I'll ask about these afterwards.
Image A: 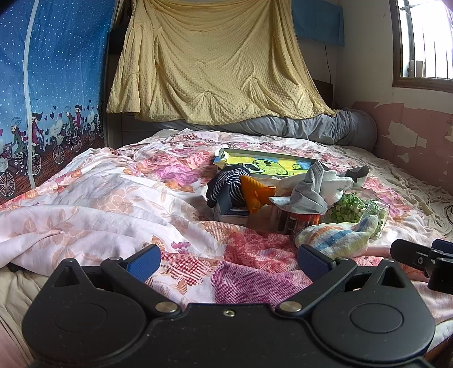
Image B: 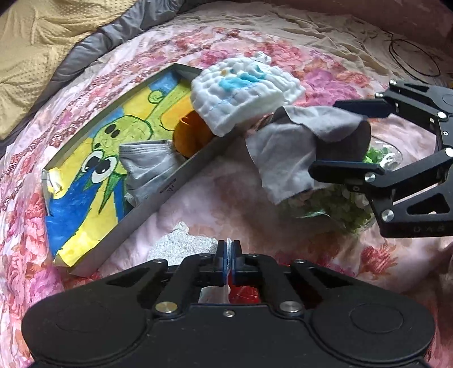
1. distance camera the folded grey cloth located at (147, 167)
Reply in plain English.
Somewhere near 0.23 meters.
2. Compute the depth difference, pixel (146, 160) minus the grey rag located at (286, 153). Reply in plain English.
Something like 0.06 meters.
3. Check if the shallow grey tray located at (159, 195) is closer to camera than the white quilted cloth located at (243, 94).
Nope
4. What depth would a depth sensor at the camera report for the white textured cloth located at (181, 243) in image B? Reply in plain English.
0.22 meters or so.
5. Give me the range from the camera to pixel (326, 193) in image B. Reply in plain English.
0.19 meters from the camera.
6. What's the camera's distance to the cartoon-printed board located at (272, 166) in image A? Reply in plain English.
About 0.70 meters.
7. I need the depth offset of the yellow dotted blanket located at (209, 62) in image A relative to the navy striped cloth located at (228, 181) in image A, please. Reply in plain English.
Around 1.11 meters deeper.
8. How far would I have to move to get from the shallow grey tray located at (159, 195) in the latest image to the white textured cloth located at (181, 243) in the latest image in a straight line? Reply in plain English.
About 0.06 meters apart.
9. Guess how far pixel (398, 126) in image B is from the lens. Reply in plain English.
Pixel (398, 126) in image B sits about 0.26 meters away.
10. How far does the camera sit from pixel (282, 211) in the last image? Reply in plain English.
Depth: 0.23 meters.
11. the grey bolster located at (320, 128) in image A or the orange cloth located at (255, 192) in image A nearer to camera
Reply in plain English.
I'd say the orange cloth.
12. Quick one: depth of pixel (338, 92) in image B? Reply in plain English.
It's 0.31 meters away.
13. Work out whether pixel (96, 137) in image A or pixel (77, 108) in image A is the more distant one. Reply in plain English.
My answer is pixel (96, 137) in image A.
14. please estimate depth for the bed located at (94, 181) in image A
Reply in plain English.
Roughly 0.32 meters.
